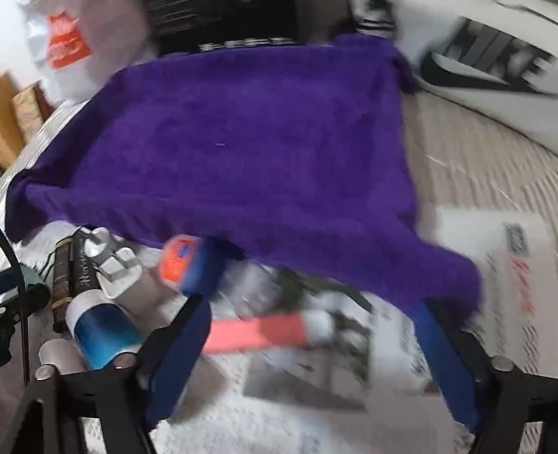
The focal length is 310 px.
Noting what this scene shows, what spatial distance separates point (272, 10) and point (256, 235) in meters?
0.30

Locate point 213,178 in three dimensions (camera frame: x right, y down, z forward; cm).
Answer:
(-4.7, -3.4, 21.1)

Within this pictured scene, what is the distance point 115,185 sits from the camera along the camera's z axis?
23.0 cm

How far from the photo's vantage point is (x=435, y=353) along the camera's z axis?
8.3cm

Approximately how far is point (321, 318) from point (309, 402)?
41 millimetres

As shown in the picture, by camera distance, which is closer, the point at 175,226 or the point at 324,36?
the point at 175,226

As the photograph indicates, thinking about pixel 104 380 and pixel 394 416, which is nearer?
pixel 104 380

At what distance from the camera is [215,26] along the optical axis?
32.2cm

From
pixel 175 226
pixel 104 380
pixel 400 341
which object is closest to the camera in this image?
pixel 104 380

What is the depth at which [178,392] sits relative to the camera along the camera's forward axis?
78mm

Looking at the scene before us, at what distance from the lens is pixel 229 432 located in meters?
0.12

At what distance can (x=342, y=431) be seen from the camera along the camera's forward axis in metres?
0.11

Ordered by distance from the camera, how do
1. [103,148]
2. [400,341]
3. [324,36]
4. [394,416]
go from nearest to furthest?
1. [394,416]
2. [400,341]
3. [103,148]
4. [324,36]

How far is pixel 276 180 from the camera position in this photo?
0.20 meters

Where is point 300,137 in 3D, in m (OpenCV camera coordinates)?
(0.015, -0.067, 0.222)

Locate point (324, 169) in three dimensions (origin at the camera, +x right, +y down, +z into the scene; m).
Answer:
(0.030, -0.038, 0.198)

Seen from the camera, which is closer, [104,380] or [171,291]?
[104,380]

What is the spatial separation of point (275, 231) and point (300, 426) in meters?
0.09

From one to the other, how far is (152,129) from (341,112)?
0.18 m

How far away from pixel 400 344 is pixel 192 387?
104 mm

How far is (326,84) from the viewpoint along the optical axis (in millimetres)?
255

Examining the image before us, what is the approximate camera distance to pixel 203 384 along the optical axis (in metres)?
0.13

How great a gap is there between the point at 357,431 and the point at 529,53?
0.879 ft
